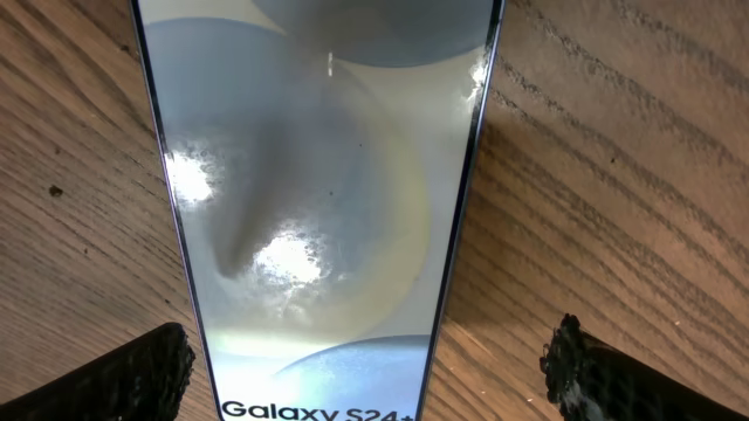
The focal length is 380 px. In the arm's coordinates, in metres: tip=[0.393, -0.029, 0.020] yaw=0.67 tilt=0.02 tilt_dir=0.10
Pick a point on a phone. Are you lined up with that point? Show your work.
Phone: at (318, 94)
Going straight down, the gripper lands at: (371, 298)
Gap right in the picture ≈ -0.012 m
Gap up in the picture ≈ 0.058 m
Picture right, in the arm's axes = (cos(yaw), sin(yaw)) = (cos(0.67), sin(0.67)) = (0.784, 0.621)
Picture up, in the arm's axes = (-sin(yaw), cos(yaw)) = (-0.621, 0.784)
Move = gap right * picture right + gap up * picture up = -0.012 * (0.784, 0.621) + 0.058 * (-0.621, 0.784) = (-0.045, 0.038) m
Target = tip + move = (0.393, -0.029) + (-0.045, 0.038) = (0.348, 0.009) m
Length of the move = sqrt((-0.045)^2 + 0.038^2) = 0.059 m
Lined up (within 0.02 m)? 0.059 >= 0.02, so no
